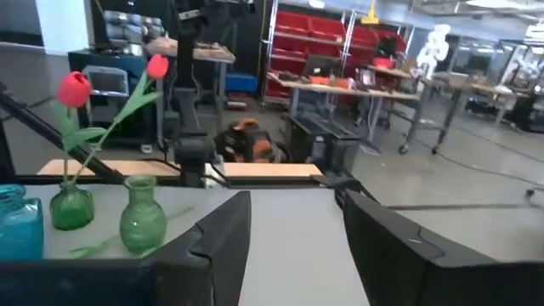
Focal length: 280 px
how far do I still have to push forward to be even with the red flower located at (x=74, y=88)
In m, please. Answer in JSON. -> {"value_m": 0.238}
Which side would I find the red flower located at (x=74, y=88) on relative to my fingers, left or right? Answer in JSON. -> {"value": "left"}
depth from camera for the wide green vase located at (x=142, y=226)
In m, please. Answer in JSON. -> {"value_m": 0.445}
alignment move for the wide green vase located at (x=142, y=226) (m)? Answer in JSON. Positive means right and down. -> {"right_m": -0.224, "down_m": 0.210}
